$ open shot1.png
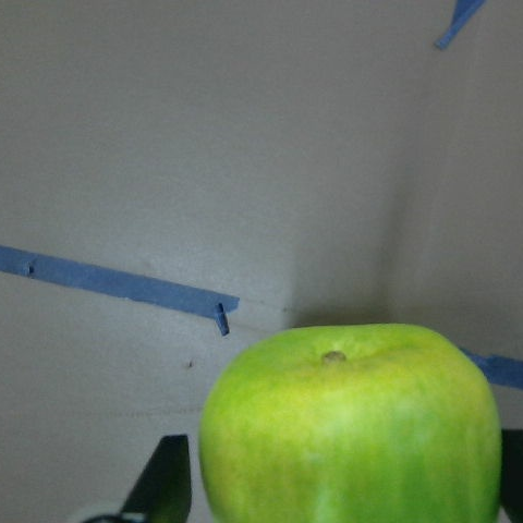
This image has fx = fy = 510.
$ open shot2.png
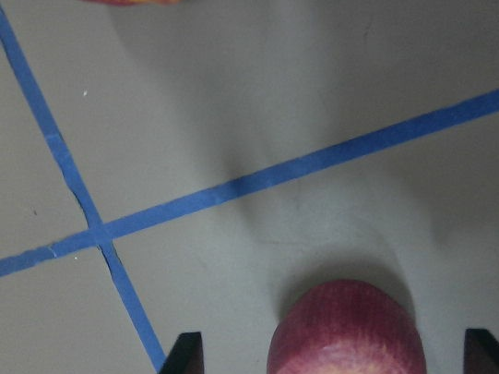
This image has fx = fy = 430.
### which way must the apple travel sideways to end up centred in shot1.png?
left

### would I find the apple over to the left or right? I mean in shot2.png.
right

